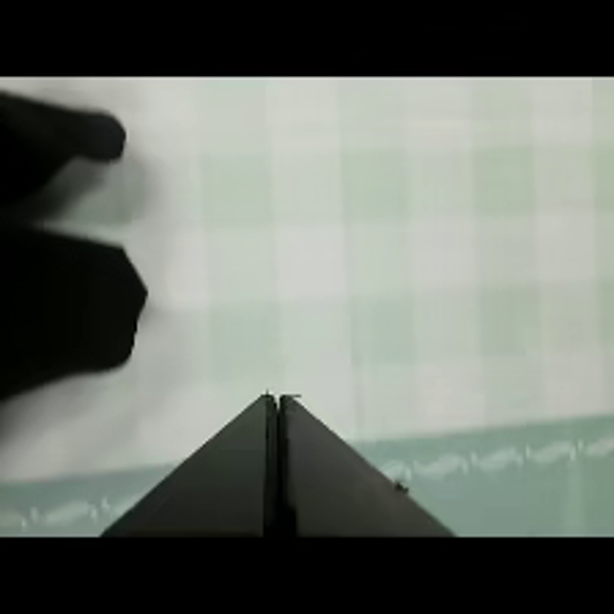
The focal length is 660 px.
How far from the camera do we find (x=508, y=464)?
39.1 cm

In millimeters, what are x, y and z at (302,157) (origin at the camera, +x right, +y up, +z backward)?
(9, 90, -370)

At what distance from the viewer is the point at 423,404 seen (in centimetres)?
38.2

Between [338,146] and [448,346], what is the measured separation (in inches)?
5.19

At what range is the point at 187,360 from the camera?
1.171ft

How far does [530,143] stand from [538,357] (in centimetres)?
12.9

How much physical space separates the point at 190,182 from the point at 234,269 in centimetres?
5.3

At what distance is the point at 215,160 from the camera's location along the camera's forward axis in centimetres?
36.1

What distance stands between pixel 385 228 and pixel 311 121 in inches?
2.89

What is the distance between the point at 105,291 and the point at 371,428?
0.167m

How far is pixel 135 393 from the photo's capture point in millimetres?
352

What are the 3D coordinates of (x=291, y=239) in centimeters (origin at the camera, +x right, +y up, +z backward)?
(0.3, 4.4, -36.8)

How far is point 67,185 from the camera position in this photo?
0.346m

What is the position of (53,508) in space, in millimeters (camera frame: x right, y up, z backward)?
(-121, -99, -343)

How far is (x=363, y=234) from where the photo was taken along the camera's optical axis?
0.376 meters

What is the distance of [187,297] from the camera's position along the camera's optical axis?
14.06 inches

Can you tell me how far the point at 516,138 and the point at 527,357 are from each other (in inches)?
5.18

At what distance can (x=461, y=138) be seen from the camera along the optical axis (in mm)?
387
